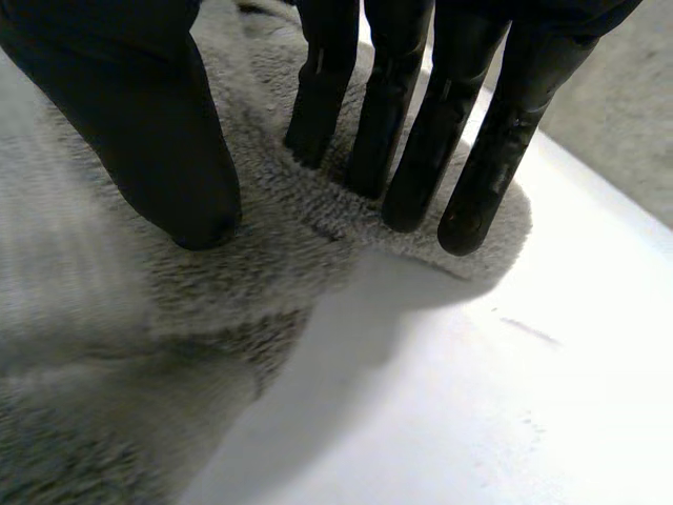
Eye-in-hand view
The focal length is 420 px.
1. Work out how far the spot at (535, 311) is from the camera's viewpoint. Measure in meters. Just the number.
0.236
2. What's the camera's distance to the spot at (368, 469) in meters? Just the number.
0.129
3. Looking at this photo, is the spot at (247, 483) or the spot at (636, 310) farther from where the picture was taken?
spot at (636, 310)
4. Is the spot at (415, 185) farther from the camera than the spot at (529, 471), or is it the other way around?
spot at (529, 471)
5. Estimate, in the real 3D scene, the distance from the spot at (247, 483) to the spot at (535, 311). Measure in meters. Just the number.
0.188
6. How much distance separates the camera from the spot at (409, 426) in meters? Just the number.
0.146
7. How far would I have to move to get from the spot at (636, 310) to the spot at (529, 471) in a straight line in meters? Just the number.
0.212
